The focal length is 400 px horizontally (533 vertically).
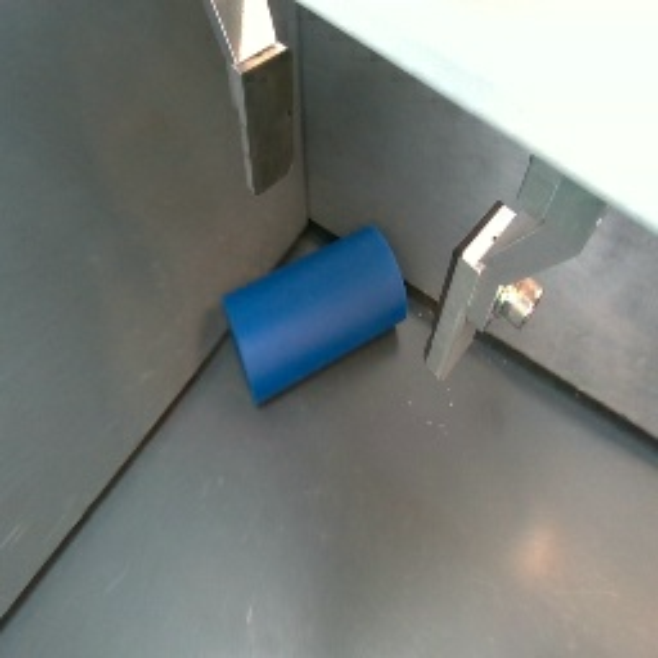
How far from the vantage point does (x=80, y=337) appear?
0.20 meters

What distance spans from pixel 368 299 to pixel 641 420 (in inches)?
6.20

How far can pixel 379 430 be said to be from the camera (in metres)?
0.23

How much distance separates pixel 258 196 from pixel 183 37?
0.08 m

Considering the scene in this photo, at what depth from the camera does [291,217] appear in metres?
0.28

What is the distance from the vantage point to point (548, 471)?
0.718ft

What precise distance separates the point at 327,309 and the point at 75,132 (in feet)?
0.47

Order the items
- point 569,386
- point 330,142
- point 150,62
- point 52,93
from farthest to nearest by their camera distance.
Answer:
1. point 330,142
2. point 569,386
3. point 150,62
4. point 52,93

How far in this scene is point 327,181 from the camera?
0.28 m

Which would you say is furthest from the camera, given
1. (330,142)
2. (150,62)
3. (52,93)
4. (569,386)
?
(330,142)

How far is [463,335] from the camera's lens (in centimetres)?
12.8

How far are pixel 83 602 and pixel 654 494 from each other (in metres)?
0.29

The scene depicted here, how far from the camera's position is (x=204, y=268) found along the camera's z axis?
0.780 ft

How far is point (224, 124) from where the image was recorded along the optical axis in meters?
0.25

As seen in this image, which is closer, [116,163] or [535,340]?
[116,163]

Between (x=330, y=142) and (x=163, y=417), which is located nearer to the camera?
(x=163, y=417)

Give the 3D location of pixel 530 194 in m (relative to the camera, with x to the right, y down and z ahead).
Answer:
(0.052, -0.026, 0.099)

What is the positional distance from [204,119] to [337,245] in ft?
0.32

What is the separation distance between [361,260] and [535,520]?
0.459 ft

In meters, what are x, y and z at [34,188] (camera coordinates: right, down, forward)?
(-0.133, -0.050, 0.184)

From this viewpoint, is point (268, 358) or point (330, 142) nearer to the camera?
point (268, 358)

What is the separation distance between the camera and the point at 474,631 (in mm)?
184

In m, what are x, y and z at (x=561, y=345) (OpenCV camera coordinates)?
(0.140, 0.006, 0.232)
